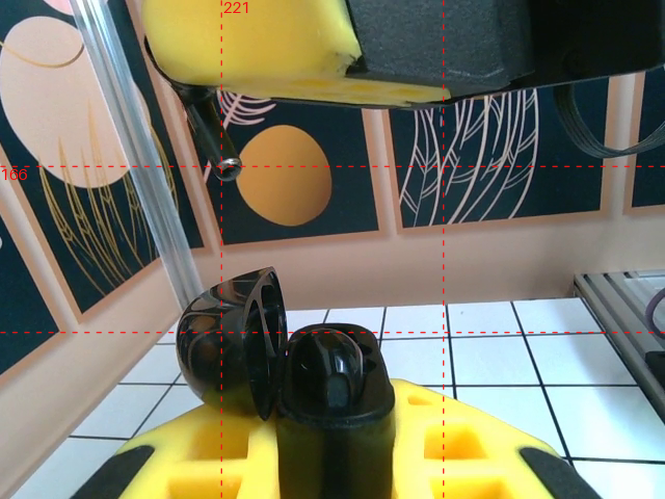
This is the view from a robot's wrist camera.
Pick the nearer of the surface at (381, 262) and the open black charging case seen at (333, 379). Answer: The open black charging case seen at (333, 379).
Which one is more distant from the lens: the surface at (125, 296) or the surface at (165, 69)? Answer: The surface at (125, 296).
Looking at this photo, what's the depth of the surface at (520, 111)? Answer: Roughly 0.605 metres.
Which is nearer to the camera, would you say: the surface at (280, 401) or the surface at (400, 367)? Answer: The surface at (280, 401).
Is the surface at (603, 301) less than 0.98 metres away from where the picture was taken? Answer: Yes.
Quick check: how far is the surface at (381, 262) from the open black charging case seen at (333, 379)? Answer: Roughly 0.692 metres.
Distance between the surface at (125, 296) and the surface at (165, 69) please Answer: Roughly 0.712 metres.
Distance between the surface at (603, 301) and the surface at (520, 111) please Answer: Roughly 0.308 metres.
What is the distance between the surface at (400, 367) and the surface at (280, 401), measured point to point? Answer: Roughly 0.515 metres.
